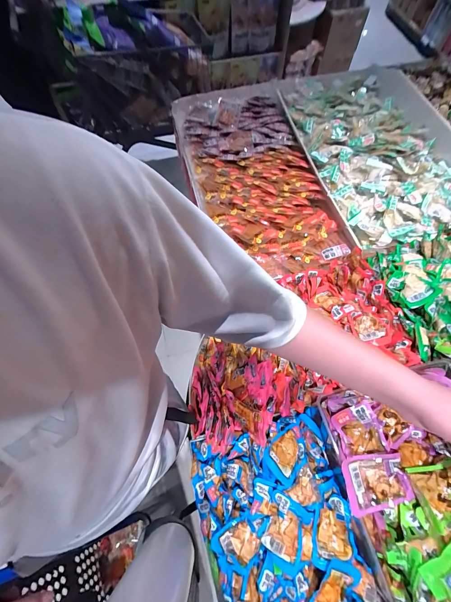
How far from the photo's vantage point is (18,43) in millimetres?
1127

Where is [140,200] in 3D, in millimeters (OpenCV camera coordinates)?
(-63, -74, 207)

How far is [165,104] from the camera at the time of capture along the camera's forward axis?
1.524 meters

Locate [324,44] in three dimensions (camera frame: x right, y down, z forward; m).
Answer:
(0.725, -1.884, 2.058)

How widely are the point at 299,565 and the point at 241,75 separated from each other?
2683 mm

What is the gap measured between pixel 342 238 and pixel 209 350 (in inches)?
20.40

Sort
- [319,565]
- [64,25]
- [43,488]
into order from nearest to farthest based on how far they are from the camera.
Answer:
[43,488]
[319,565]
[64,25]

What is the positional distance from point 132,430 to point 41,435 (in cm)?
15.0

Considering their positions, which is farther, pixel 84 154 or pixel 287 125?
pixel 287 125

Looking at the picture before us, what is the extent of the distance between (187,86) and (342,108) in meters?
0.994

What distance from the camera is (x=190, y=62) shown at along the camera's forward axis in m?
1.477

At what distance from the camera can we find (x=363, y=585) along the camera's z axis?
0.435 m

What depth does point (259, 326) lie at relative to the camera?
0.374 m

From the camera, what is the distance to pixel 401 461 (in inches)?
16.83

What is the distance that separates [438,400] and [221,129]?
3.466 ft

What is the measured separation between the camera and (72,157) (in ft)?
0.567

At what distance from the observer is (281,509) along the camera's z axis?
1.520 ft

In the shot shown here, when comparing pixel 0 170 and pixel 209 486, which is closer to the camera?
pixel 0 170

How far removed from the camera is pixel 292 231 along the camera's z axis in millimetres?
835

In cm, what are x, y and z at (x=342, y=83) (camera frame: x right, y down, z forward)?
(48.5, -90.5, 116.3)

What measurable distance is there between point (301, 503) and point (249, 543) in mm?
107

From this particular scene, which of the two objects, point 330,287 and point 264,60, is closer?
point 330,287

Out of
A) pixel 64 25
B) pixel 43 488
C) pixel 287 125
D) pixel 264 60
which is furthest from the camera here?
pixel 264 60
